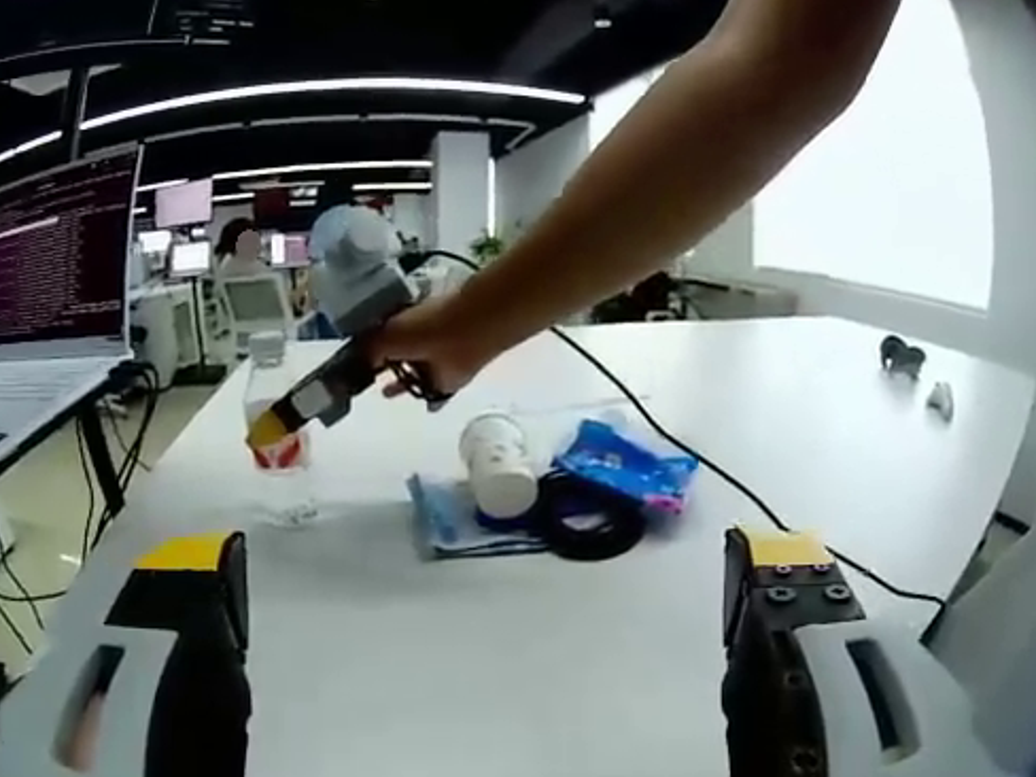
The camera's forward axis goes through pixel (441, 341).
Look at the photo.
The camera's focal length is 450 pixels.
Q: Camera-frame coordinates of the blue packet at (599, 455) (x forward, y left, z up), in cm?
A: [42.4, -12.7, -10.7]
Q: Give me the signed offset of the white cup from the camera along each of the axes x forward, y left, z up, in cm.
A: [37.6, -2.1, -9.2]
